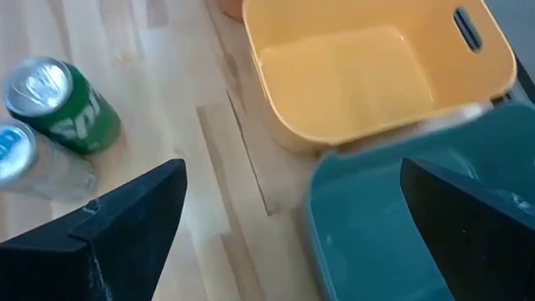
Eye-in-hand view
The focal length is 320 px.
[INFO] L/R offset from the gripper to the teal tub seen at (377, 217) (cm): right 11
[INFO] forward reach from the jaw tips to the teal tub seen at (377, 217) (cm): 22
[INFO] Tool tip up/down in camera frame to the teal tub seen at (377, 217): down
